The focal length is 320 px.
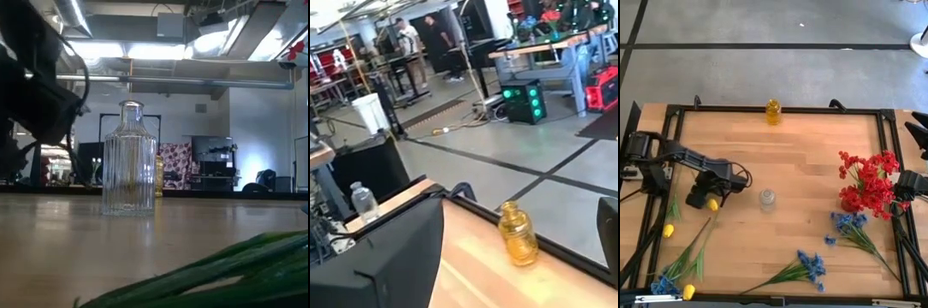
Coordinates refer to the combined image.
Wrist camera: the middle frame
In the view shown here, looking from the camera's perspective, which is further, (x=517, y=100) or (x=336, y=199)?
(x=517, y=100)

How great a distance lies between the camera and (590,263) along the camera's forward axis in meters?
0.56

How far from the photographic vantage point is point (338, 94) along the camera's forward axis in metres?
5.39

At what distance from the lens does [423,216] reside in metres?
0.09

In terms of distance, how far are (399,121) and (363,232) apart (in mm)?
4643

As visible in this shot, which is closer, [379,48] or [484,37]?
[484,37]

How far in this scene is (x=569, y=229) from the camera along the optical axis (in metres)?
1.96

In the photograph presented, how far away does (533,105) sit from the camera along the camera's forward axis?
3.79 metres

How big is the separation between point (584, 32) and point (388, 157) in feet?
7.81

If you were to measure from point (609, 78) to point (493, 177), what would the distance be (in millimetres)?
1752

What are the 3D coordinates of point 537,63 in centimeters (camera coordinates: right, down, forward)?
(88.6, -109.7, 385.2)

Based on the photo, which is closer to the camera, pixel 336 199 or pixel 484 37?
pixel 336 199

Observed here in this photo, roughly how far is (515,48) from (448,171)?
5.322 ft

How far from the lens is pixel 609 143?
281.8cm

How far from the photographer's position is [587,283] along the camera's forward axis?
0.54m

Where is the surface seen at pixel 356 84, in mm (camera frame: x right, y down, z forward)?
(-1759, -1135, 5458)

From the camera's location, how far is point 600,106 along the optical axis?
3.44m
